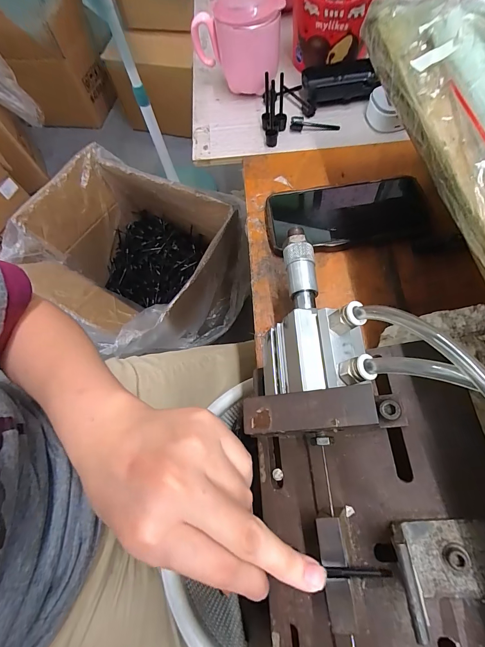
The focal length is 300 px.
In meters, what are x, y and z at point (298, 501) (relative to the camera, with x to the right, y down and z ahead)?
(0.040, 0.120, 0.207)

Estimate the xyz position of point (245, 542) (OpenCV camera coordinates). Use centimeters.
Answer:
(0.2, 10.2, 14.5)

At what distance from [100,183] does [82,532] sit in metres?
0.87

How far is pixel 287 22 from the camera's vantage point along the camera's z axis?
47.9cm

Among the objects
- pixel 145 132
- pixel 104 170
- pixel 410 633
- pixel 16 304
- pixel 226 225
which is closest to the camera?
pixel 410 633

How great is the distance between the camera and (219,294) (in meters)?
0.79

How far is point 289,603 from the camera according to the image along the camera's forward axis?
19.0 cm

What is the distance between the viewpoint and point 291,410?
6.32 inches

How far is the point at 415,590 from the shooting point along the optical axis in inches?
5.17

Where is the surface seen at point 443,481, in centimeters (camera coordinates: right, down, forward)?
(12.3, 9.5, 17.8)

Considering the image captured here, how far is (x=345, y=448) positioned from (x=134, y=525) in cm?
13.7

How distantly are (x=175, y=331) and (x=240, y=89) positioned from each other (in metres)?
0.46

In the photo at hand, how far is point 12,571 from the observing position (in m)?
0.24

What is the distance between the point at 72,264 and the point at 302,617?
966 millimetres

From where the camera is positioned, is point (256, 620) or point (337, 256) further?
point (256, 620)

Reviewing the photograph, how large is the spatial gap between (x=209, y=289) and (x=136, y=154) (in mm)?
1134

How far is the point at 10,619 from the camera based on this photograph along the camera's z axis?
24.7cm

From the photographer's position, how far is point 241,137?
0.39m

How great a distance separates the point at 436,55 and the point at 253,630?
0.61 m

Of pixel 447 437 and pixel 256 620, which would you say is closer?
pixel 447 437

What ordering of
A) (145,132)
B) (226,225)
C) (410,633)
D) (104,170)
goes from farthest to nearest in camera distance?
(145,132)
(104,170)
(226,225)
(410,633)

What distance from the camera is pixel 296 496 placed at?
0.684 feet

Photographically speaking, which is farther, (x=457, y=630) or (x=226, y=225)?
(x=226, y=225)
